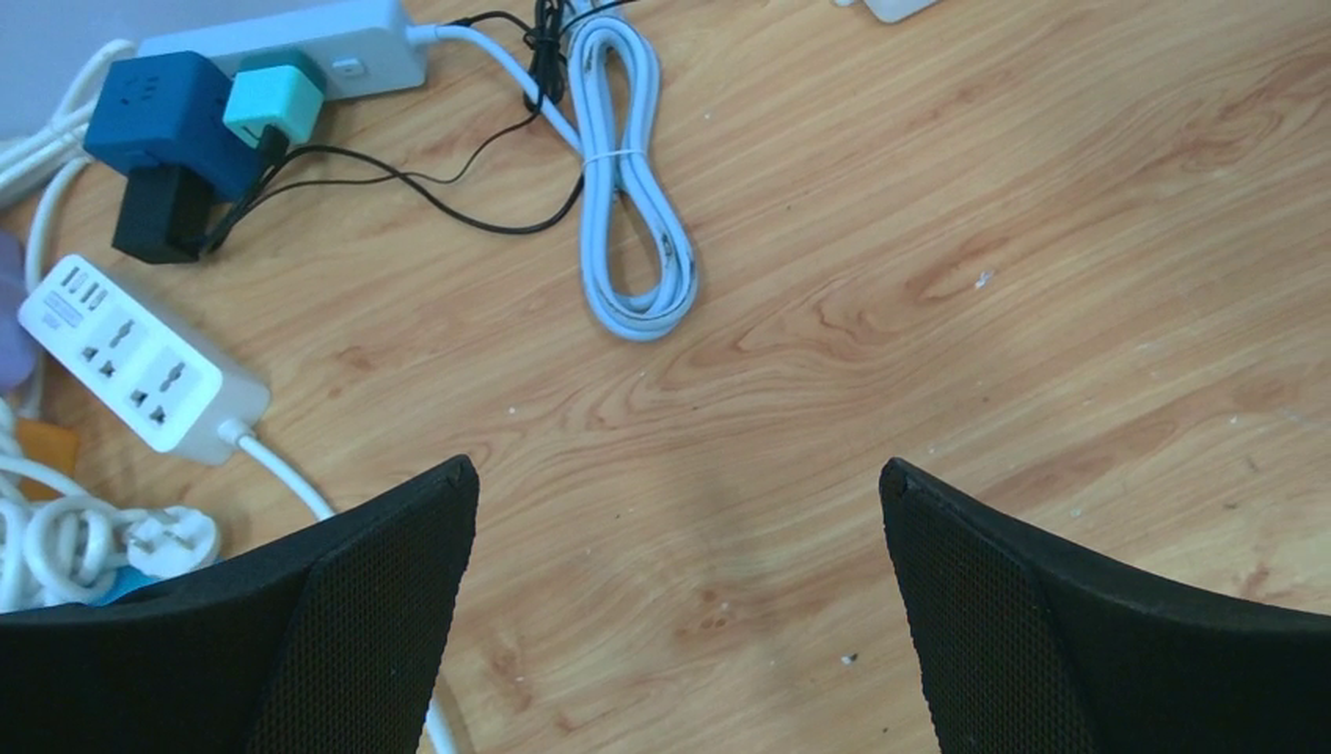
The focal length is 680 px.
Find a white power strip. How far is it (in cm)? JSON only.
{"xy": [173, 385], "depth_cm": 33.7}
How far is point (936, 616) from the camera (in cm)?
11.5
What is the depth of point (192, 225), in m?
0.38
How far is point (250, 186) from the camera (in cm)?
38.2
